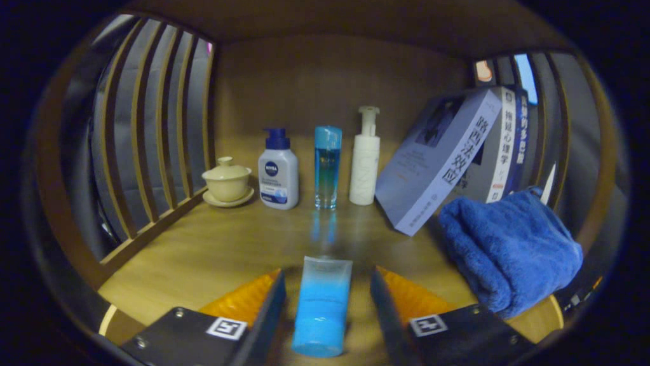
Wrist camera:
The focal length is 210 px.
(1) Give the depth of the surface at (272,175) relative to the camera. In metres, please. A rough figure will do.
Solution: Approximately 0.29 metres.
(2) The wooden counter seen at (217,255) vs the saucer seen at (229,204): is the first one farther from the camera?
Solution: No.
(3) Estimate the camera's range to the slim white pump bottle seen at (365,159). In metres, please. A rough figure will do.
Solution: Approximately 0.32 metres.
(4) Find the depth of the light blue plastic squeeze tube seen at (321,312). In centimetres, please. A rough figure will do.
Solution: Approximately 10 centimetres.
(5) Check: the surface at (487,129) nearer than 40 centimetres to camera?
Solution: Yes.
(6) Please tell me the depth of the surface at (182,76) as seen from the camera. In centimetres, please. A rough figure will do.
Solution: Approximately 22 centimetres.
